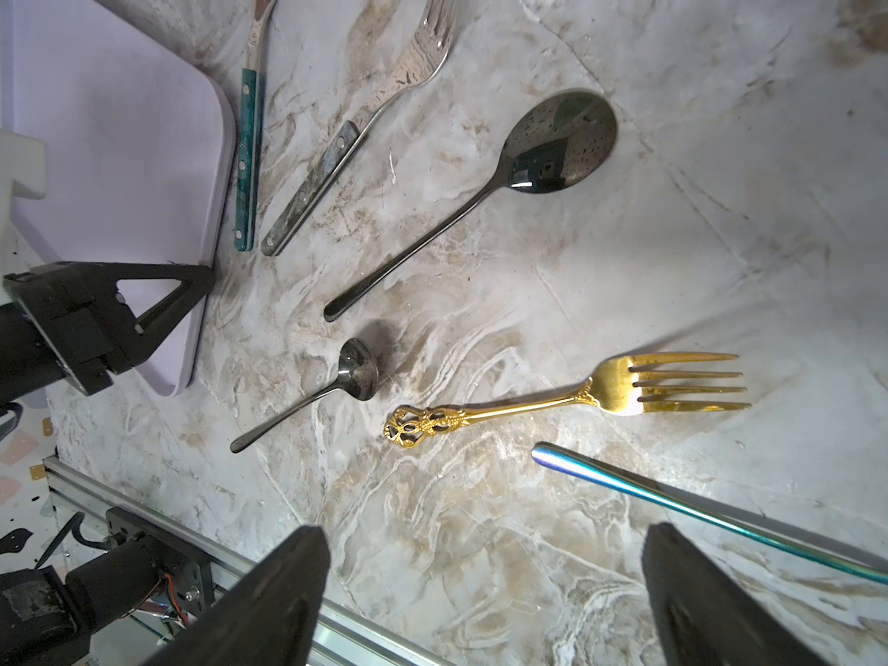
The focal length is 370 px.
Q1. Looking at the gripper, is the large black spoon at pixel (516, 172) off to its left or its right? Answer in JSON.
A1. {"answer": "right"}

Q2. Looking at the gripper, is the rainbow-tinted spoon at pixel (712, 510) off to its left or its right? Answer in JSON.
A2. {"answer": "right"}

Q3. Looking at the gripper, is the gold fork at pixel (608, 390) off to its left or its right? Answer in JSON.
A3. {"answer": "right"}

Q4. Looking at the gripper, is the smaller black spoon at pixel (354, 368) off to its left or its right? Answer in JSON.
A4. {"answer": "left"}

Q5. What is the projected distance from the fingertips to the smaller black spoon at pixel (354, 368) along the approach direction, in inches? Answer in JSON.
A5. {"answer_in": 5.3}

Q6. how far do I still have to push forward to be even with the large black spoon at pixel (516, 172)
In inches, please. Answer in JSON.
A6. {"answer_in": 5.5}

